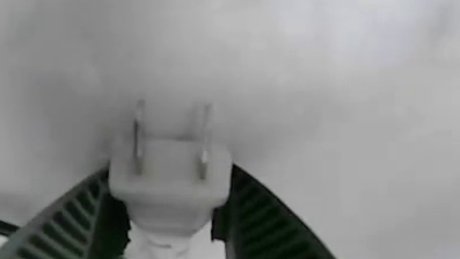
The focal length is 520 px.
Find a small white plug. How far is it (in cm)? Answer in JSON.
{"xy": [169, 181], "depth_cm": 10.9}
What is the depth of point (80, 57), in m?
0.090
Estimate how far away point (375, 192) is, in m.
0.139
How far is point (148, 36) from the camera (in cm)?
8.9
